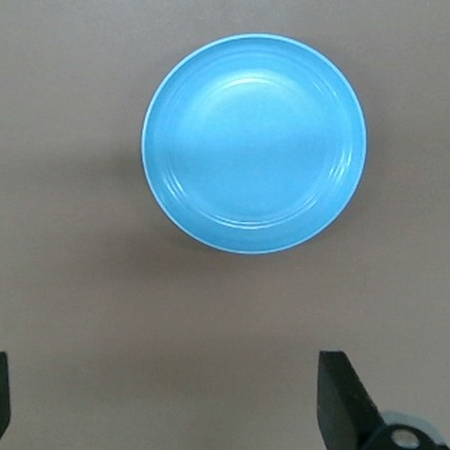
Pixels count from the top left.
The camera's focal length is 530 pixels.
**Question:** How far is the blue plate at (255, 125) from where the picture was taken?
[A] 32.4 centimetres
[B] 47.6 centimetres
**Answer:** B

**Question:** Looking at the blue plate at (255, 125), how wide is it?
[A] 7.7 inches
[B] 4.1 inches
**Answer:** A

